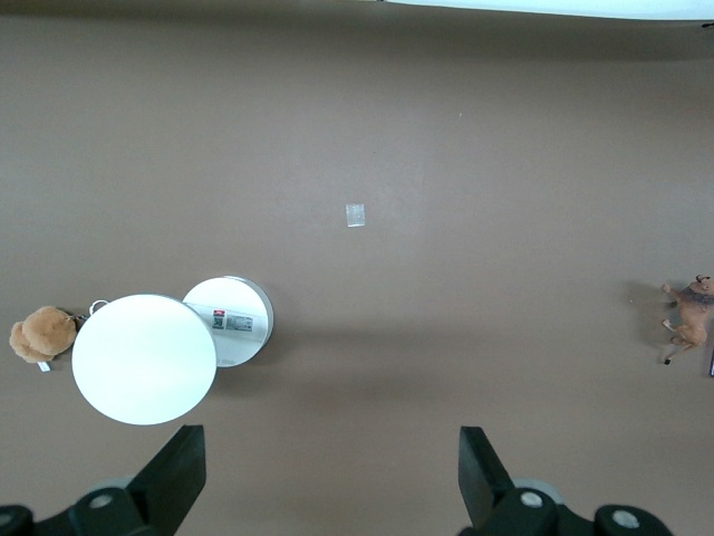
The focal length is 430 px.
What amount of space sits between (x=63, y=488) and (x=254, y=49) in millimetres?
664

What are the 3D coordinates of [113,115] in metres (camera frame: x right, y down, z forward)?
(-0.331, -0.210, 0.573)

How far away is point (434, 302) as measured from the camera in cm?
59.8

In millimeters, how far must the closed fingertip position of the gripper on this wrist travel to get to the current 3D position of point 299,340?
441

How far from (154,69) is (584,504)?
0.852m

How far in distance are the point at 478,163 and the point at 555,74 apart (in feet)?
0.519

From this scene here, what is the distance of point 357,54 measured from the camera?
57.3 centimetres

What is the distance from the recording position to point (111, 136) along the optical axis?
0.575 metres

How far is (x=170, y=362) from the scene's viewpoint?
1.239 feet

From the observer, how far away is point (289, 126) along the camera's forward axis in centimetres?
57.8

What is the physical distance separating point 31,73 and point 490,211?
2.093 feet

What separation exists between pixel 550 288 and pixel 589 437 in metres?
0.223

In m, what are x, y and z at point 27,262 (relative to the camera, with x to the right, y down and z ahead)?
(-0.454, -0.013, 0.584)

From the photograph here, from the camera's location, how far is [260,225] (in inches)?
23.08

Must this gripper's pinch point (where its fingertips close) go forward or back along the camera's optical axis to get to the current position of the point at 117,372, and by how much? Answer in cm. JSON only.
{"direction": "forward", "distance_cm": 20.7}

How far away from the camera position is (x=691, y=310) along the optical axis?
560 mm

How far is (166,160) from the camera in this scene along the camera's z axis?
0.578m

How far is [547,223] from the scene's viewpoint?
0.593 metres

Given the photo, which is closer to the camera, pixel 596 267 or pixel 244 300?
pixel 244 300

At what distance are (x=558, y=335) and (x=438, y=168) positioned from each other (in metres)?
0.287

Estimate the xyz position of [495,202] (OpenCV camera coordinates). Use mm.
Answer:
(185, -96, 590)

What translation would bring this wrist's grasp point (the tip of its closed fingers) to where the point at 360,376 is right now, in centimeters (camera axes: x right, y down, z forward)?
(1.1, 8.2, 43.8)

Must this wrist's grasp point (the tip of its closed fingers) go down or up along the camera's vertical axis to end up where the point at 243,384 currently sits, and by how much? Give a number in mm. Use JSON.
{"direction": "down", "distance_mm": 93}

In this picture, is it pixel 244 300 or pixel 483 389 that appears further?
pixel 483 389
